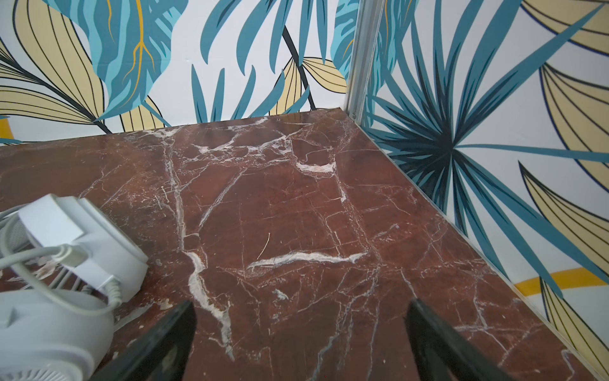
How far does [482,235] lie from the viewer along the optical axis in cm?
29.4

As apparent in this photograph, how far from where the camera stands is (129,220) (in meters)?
0.266

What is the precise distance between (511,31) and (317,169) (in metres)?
0.261

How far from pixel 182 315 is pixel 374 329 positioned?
16.8 centimetres

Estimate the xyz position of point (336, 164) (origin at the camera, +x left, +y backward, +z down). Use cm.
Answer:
(-6.1, -35.2, -3.3)

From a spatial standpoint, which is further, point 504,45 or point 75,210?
point 504,45

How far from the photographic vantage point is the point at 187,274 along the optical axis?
0.719ft

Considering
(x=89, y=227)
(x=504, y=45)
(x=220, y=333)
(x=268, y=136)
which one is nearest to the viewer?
(x=89, y=227)

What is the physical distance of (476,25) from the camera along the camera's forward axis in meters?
0.257

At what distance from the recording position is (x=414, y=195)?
30.6 centimetres

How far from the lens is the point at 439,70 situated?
0.314m

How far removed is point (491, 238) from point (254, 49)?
0.486m

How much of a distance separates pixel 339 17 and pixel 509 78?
32.1 cm

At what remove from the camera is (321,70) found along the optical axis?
481mm

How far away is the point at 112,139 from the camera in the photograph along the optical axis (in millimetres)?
391

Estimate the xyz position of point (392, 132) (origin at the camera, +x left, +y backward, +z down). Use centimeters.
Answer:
(-19.0, -43.5, -10.2)

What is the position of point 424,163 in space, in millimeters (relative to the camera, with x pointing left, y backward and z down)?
(-216, -367, -37)

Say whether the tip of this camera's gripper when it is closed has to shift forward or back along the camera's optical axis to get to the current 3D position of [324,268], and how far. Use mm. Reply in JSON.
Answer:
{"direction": "forward", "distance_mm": 132}

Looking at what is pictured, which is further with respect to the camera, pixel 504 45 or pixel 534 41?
pixel 504 45

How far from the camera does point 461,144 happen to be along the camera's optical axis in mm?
300

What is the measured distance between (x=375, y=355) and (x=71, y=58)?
1.890 ft

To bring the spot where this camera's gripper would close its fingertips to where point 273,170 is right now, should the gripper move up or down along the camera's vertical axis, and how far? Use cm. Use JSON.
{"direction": "up", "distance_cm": 7.3}

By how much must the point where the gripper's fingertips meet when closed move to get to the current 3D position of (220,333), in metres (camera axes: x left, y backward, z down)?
(0.067, -0.090, 0.068)

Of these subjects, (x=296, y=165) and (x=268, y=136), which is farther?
(x=268, y=136)

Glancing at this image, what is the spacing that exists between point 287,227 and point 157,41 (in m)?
0.383

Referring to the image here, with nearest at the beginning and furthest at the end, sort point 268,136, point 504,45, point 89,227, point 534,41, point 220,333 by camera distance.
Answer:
1. point 89,227
2. point 220,333
3. point 534,41
4. point 504,45
5. point 268,136

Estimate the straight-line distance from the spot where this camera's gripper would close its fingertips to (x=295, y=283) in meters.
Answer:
0.128
